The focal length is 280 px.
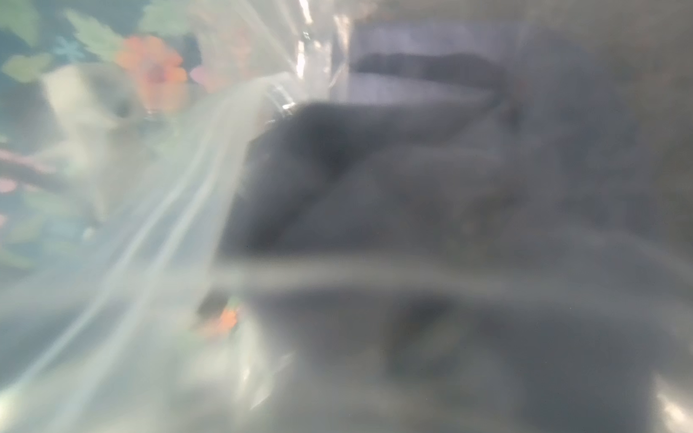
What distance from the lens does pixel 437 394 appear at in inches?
3.31

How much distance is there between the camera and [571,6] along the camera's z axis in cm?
6.4

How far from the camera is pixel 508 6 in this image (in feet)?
0.242

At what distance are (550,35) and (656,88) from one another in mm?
27

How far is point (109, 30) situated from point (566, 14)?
1.977ft

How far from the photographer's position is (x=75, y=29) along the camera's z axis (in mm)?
437

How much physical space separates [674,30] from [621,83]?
0.46 inches

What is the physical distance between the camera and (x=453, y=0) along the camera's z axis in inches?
3.33

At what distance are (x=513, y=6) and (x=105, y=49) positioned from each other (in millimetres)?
589

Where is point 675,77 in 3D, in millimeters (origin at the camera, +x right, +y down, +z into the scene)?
(70, -28, 53)

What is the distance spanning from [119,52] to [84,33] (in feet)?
0.131

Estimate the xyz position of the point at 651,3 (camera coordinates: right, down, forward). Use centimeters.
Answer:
(6.6, -4.3, 5.4)

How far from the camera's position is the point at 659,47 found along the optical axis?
0.176ft

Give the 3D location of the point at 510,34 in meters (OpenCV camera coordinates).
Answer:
(0.047, -0.048, 0.075)

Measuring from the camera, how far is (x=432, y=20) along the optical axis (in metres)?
0.090

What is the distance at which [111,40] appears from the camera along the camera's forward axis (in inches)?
18.03

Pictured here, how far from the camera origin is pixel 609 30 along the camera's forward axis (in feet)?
0.195
